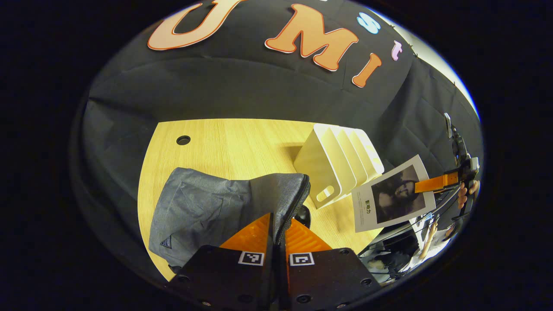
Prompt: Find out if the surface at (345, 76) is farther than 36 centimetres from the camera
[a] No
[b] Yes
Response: b

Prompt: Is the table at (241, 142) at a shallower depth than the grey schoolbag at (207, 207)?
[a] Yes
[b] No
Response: b

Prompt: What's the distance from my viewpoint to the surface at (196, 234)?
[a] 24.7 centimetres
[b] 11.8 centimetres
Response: a

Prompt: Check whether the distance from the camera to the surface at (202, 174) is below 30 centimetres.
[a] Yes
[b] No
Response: b

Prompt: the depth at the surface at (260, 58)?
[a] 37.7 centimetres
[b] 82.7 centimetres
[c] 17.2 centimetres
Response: a

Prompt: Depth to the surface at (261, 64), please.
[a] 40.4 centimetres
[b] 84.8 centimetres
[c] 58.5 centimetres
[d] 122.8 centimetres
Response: a

